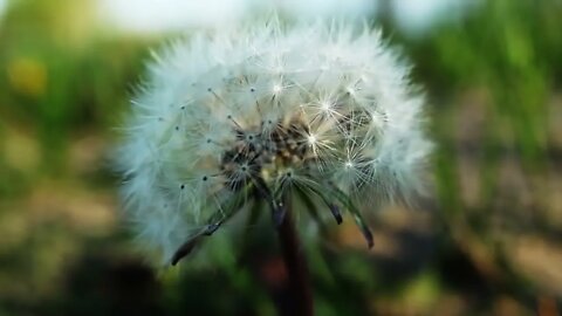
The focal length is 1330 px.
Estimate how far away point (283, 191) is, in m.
0.180
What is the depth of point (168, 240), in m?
0.190
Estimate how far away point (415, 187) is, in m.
0.193
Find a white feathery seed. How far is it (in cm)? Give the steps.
Position in the image: (268, 128)
Edge pixels: (116, 158), (418, 93)
Span in the image = √((418 − 116)² + (158 − 93)²) = 309 px
Real span ≈ 4.3 cm
Depth = focal length × real span ÷ span in the image = 1330 × 4.3 ÷ 309 = 18.5 cm
